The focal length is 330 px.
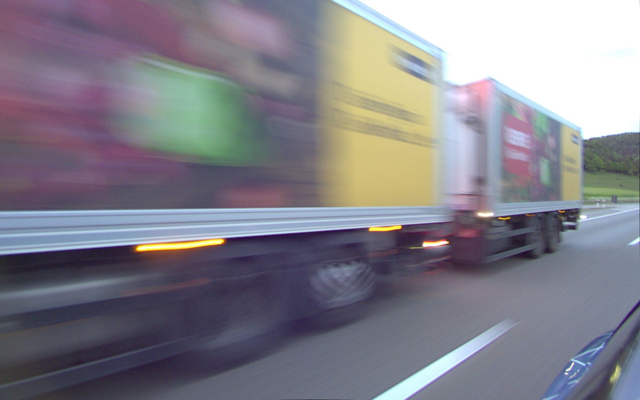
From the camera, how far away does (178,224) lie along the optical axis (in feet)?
8.06

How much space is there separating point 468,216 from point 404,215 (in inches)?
107

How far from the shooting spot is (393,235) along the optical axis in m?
4.87

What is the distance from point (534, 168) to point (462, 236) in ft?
8.65

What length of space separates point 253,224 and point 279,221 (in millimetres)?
271

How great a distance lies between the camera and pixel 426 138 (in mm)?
4735

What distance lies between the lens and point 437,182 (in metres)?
4.92

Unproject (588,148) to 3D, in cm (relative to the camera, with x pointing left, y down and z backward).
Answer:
(-880, -148, -1067)

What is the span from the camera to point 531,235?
813cm

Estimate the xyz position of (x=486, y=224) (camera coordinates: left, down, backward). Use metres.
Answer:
(-3.34, 0.54, -6.47)

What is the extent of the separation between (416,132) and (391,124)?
53 centimetres

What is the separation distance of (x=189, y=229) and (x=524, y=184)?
738 centimetres

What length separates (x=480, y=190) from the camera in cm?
653

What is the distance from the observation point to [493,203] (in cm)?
632

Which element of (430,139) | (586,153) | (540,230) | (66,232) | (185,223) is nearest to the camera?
(66,232)

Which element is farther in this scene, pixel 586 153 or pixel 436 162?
pixel 586 153

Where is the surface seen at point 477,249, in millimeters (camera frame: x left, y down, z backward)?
(-3200, 1016, -6536)

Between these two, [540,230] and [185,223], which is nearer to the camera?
[185,223]

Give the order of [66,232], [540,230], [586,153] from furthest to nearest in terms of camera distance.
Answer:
1. [586,153]
2. [540,230]
3. [66,232]

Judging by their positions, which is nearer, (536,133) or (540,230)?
(536,133)

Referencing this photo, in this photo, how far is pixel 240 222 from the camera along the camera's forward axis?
108 inches

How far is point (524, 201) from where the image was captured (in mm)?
7265

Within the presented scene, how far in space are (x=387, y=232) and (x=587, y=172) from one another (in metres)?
10.4
